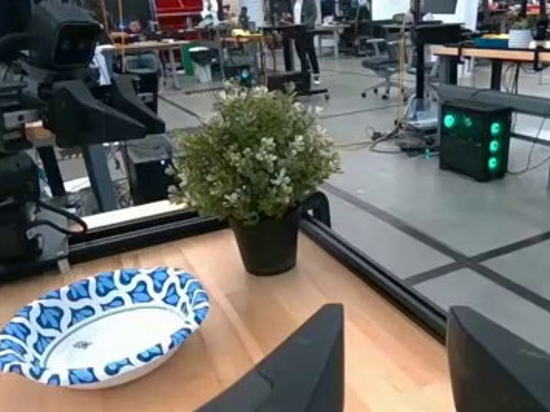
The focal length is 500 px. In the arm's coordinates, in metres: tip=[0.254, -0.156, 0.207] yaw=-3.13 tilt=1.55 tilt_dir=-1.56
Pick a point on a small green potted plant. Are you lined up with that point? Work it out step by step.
Small green potted plant: pixel (257, 161)
Going straight down, the gripper lands: below the image
Gap right in the image ≈ -0.100 m
Gap up in the image ≈ 0.413 m
Image right, in the arm's axes = (cos(yaw), sin(yaw)) = (cos(-3.13), sin(-3.13)) = (-1.000, -0.012)
Image up, in the arm's axes = (-sin(yaw), cos(yaw)) = (0.012, -1.000)
Move = gap right · image right + gap up · image up = -0.100 · (-1.000, -0.012) + 0.413 · (0.012, -1.000) = (0.105, -0.412) m
New position = tip + move = (0.254, -0.156) + (0.105, -0.412) = (0.359, -0.568) m
Distance to move = √(0.105² + (-0.412)²) = 0.425 m
Lined up (within 0.02 m)? 0.425 ≥ 0.02, so no
